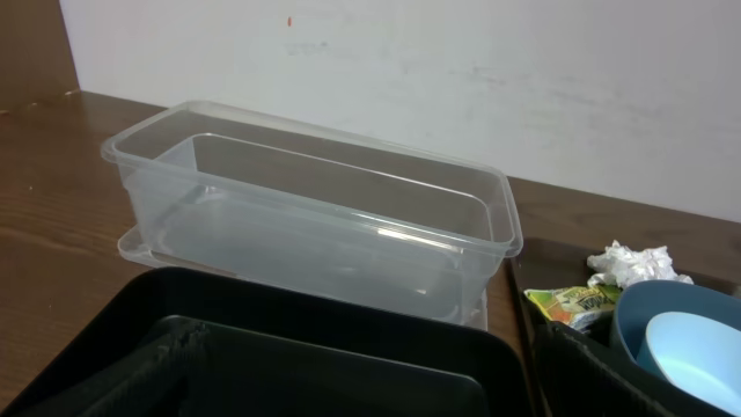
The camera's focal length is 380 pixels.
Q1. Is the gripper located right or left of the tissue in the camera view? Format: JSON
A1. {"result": "left"}

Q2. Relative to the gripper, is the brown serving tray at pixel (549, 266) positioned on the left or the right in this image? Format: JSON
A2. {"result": "right"}

